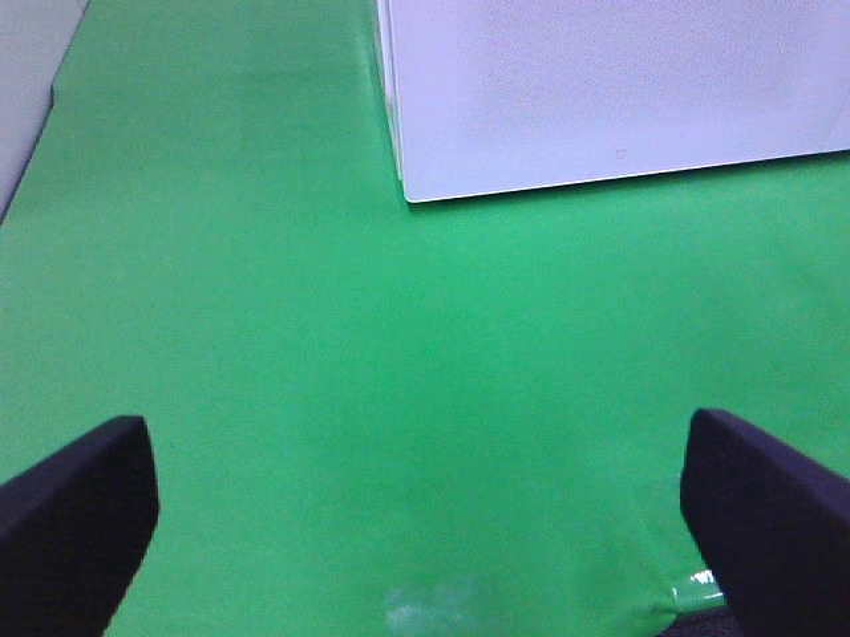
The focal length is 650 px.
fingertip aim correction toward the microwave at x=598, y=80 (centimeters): right by 12.6, then up by 4.6
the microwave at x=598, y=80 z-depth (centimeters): 45.3
